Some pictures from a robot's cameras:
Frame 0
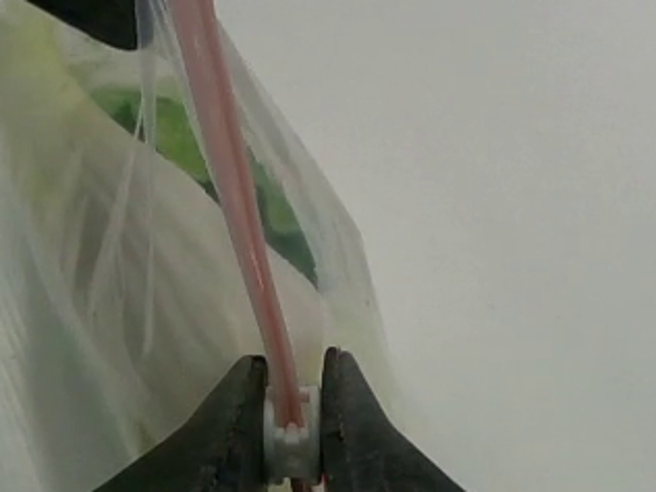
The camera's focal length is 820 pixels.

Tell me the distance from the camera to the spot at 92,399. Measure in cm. 35.9
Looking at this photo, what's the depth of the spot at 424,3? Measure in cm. 54.9
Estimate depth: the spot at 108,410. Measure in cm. 36.0
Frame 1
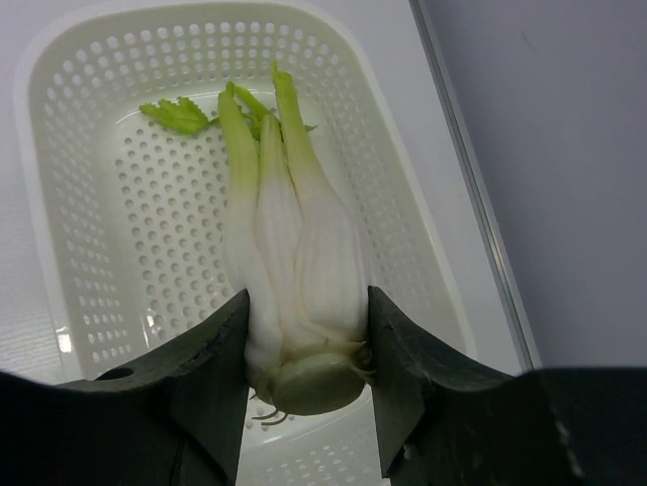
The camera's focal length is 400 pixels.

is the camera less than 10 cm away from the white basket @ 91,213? No
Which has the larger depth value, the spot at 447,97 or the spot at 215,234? spot at 447,97
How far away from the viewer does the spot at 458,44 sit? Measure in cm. 45.6
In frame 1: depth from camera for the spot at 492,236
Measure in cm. 42.2
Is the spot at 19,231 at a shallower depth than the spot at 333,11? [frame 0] Yes
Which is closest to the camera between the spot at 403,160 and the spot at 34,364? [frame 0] spot at 34,364
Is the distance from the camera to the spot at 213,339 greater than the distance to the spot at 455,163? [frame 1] No
